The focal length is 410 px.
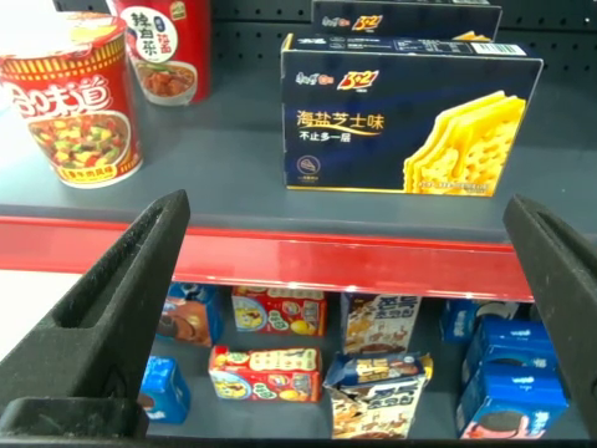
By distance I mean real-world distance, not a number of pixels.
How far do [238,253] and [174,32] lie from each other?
0.737 feet

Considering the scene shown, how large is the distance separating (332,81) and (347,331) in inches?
16.66

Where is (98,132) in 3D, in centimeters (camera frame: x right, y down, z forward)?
(-13.8, -6.3, 28.6)

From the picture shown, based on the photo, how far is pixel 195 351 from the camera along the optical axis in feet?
2.101

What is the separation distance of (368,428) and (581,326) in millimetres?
480

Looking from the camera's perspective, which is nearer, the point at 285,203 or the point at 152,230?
the point at 152,230

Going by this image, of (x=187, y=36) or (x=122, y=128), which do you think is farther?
(x=187, y=36)

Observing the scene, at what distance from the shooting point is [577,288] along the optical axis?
0.294 feet

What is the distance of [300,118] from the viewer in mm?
272

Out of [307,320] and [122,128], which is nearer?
[122,128]

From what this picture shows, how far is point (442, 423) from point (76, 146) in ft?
1.849

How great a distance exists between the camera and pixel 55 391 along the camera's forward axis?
6.7 centimetres

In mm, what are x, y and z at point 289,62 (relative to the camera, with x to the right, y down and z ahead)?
(-6, -99, 251)

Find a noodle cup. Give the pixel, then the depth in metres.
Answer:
(71,106), 0.268 metres

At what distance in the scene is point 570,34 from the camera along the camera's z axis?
42.4 centimetres

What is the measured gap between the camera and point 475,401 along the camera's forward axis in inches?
19.57

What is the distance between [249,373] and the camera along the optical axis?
1.778 ft

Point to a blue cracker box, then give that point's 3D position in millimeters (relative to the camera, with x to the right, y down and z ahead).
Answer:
(404, 115), at (69, -70, 261)

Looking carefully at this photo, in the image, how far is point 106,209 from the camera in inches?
11.44
